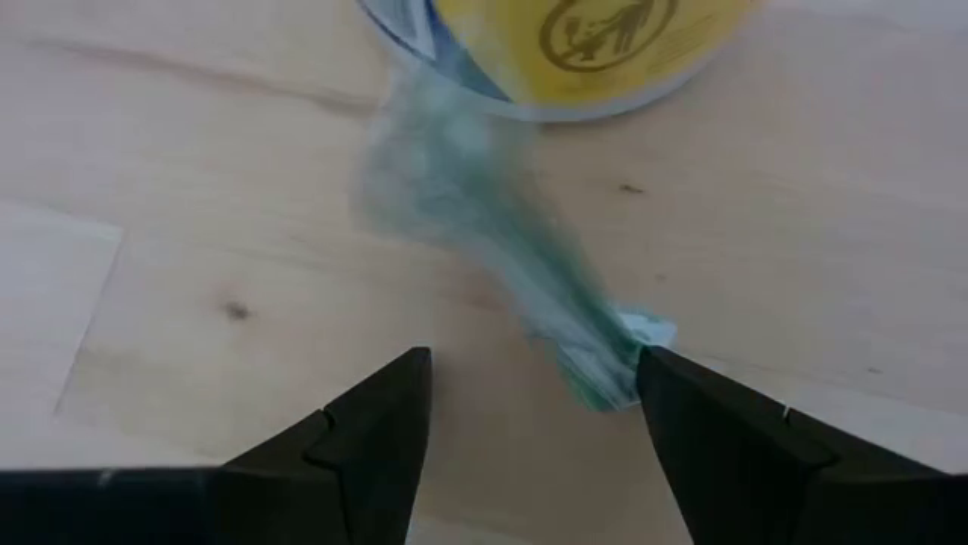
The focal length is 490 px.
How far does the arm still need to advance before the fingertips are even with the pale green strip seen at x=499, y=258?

0.013 meters.

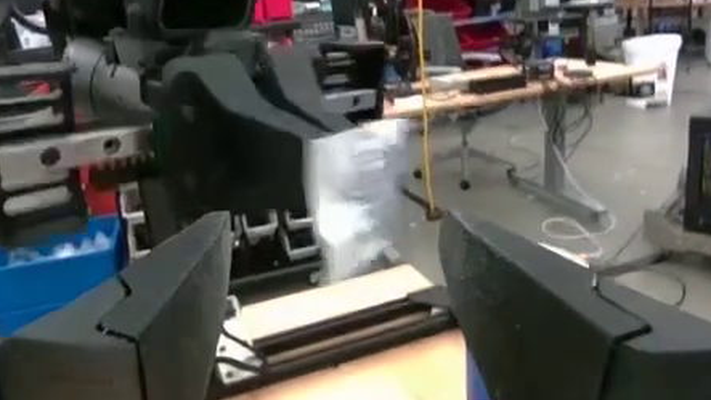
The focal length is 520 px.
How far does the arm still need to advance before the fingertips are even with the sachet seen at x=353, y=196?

0.035 meters.

